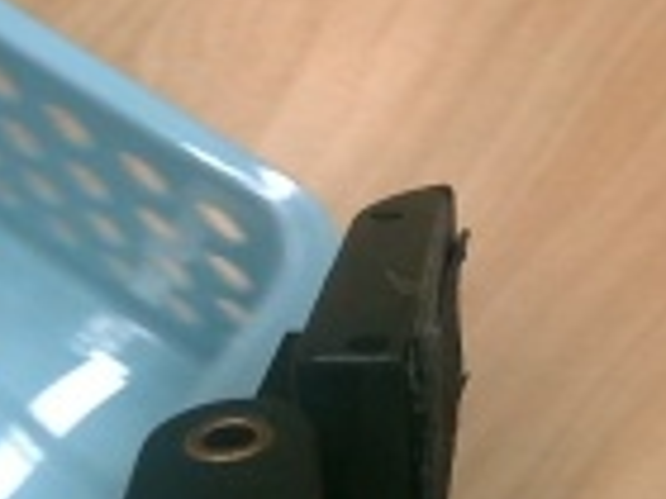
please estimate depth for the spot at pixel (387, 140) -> 0.255 m.
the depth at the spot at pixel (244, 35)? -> 0.271 m.
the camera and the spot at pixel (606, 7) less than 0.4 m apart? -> Yes.
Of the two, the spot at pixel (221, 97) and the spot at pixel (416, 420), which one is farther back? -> The spot at pixel (221, 97).
